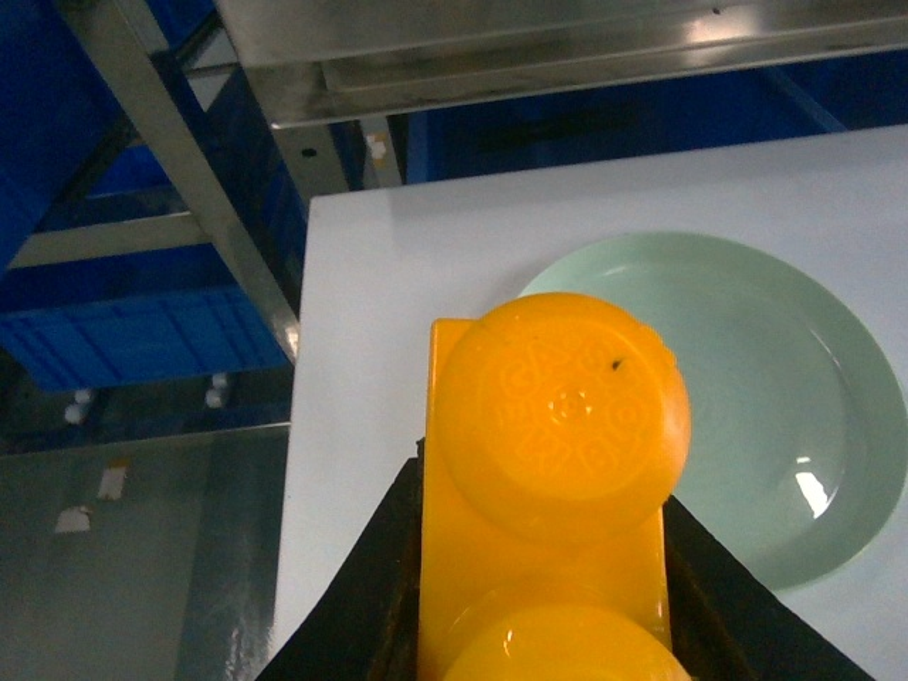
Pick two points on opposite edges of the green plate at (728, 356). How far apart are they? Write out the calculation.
Real size ≈ 17.6 cm
Edges: (636, 236), (869, 540)
Apparent size = √((869 - 636)² + (540 - 236)²) = 383 px
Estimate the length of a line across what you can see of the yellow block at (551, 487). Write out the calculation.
Real size ≈ 3.0 cm
Edges: (424, 486), (671, 488)
Apparent size = √((671 - 424)² + (488 - 486)²) = 247 px
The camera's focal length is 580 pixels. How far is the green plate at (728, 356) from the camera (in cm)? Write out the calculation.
Depth = focal length × real size / apparent size = 580 × 17.6 / 383 = 26.7 cm
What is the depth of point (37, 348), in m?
0.851
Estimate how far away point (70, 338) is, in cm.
83.8
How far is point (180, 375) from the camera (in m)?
0.903
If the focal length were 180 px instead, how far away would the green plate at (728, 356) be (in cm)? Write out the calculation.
Depth = focal length × real size / apparent size = 180 × 17.6 / 383 = 8.3 cm
